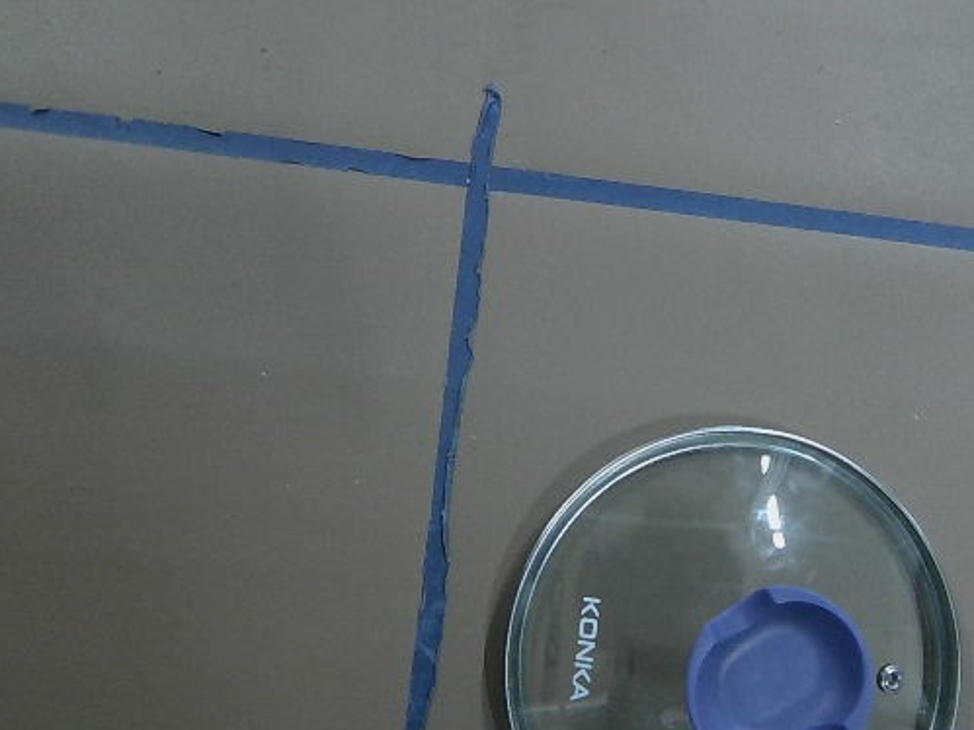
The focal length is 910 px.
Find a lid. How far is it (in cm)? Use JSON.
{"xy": [732, 637], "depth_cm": 29.7}
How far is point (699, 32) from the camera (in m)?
0.376
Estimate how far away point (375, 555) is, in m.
0.333
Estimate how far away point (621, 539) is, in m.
0.340
